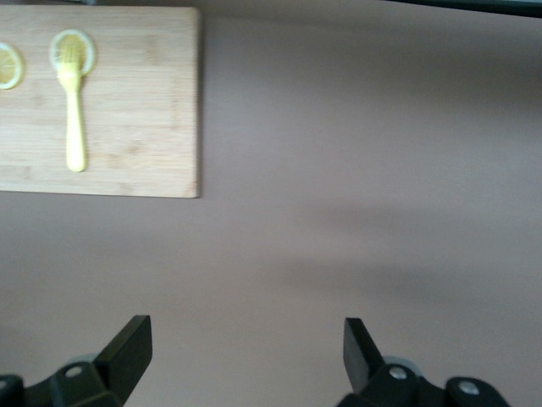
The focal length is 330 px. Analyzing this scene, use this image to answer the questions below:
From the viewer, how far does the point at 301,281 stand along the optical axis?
0.455 m

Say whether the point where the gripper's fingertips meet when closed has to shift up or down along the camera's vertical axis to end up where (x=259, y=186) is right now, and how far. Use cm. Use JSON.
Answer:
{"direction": "up", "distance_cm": 8.5}

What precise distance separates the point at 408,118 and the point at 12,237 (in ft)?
1.905

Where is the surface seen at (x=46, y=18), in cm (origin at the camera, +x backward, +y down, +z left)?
(-41.5, -23.8, 29.0)

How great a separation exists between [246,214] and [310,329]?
18.6 cm

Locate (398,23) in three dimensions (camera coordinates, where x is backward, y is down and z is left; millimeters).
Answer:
(-406, -227, -157)

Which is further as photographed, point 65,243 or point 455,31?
point 65,243

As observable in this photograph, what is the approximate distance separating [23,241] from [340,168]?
46.6 centimetres

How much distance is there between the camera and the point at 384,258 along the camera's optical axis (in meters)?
0.444

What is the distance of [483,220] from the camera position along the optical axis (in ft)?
1.406

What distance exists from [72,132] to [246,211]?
252 millimetres

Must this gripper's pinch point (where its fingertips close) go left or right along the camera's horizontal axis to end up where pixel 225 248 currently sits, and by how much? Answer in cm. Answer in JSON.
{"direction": "left", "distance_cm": 5.5}

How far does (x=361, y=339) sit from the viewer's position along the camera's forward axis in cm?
12.5

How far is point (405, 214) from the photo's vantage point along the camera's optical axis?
43.5 centimetres

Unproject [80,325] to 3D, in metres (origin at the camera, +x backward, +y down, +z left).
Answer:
(-0.485, 0.180, 0.287)

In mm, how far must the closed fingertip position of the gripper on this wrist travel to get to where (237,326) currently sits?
329

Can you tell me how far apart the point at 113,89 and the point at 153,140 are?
0.274 feet

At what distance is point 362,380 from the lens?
117 mm

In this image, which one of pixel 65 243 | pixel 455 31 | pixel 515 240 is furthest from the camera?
pixel 65 243

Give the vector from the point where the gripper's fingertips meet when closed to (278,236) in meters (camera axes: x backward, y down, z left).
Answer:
(-0.285, -0.017, -0.018)

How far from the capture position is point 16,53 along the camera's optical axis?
0.420 metres

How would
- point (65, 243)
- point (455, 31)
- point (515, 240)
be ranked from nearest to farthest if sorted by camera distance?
point (455, 31), point (515, 240), point (65, 243)

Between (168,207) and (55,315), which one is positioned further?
(55,315)

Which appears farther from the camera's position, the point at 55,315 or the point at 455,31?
the point at 55,315

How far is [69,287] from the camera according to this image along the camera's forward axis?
47.9cm

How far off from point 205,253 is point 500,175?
405mm

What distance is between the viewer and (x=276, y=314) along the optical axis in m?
0.463
